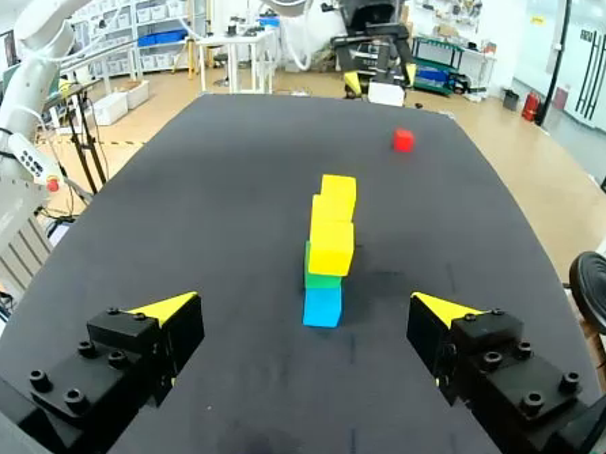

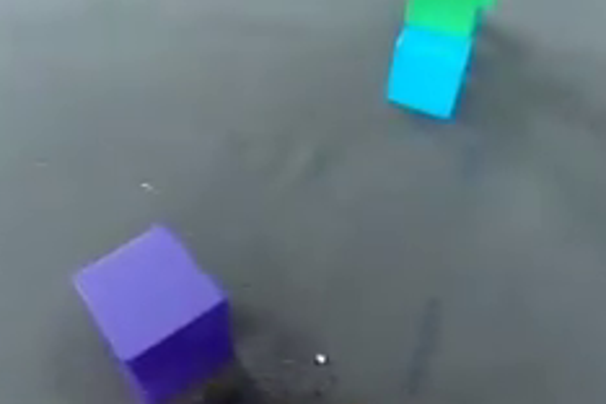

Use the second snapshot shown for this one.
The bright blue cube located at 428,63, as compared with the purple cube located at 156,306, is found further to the right in the image.
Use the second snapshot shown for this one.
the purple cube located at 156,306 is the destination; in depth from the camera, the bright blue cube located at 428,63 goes closer
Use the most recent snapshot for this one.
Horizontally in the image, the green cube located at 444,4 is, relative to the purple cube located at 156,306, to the right.
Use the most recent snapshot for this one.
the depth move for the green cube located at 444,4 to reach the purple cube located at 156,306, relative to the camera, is closer
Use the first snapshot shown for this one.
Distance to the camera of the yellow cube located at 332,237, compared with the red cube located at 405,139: closer.
